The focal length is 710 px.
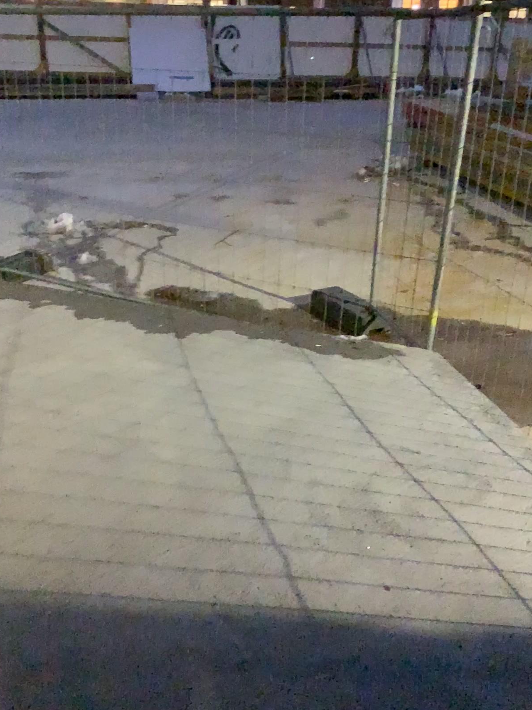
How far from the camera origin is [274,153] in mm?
4031

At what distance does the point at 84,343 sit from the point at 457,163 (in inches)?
89.1

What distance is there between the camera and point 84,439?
117 inches

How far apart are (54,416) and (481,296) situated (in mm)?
2104

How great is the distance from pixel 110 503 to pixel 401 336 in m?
2.22

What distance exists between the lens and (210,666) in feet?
5.91

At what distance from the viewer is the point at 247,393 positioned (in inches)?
135

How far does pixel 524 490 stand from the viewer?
2611 millimetres

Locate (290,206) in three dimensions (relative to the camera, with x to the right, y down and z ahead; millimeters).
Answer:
(144, -863, 4137)

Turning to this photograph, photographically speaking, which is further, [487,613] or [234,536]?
[234,536]

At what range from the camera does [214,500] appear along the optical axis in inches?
100

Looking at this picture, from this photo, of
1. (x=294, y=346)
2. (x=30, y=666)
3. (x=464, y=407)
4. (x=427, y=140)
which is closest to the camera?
(x=30, y=666)

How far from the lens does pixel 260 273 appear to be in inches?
172

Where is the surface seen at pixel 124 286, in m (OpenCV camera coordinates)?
(-0.99, -0.48, 4.93)

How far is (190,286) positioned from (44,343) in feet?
3.47

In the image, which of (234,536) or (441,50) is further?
(441,50)

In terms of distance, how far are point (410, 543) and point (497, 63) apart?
7.40 feet

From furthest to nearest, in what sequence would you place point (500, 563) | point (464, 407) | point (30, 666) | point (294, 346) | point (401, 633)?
point (294, 346) → point (464, 407) → point (500, 563) → point (401, 633) → point (30, 666)

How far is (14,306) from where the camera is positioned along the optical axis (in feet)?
15.5

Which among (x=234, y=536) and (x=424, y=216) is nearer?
(x=234, y=536)

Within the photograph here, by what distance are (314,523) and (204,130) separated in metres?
2.64

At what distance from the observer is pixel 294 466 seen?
2.77m

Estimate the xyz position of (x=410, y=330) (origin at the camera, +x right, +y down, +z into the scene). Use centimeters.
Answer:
(85, -14, 415)
